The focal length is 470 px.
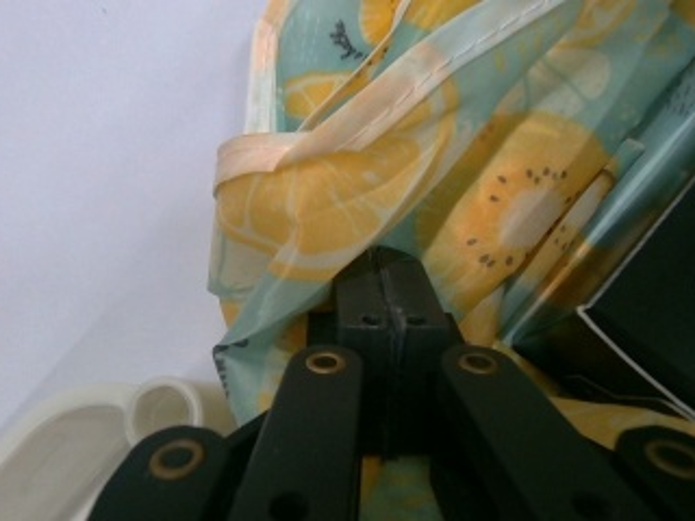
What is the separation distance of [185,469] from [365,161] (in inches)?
2.26

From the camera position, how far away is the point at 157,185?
0.153m

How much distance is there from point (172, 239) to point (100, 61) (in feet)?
0.264

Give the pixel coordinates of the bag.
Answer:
[474, 163]

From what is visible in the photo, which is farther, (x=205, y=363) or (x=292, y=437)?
(x=205, y=363)

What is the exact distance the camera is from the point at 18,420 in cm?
13.8

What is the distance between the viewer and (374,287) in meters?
0.091

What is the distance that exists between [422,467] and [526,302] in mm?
38

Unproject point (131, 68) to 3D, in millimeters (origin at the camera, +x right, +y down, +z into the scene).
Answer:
(-79, -70, 168)

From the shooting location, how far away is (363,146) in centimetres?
8.5

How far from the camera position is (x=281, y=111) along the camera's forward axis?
123mm

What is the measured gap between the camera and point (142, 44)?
0.558 feet

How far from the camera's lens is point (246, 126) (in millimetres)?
134

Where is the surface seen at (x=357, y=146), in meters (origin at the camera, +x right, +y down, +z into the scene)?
(0.002, -0.021, 0.085)

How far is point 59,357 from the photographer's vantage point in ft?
0.464

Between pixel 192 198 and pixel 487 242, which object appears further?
pixel 192 198
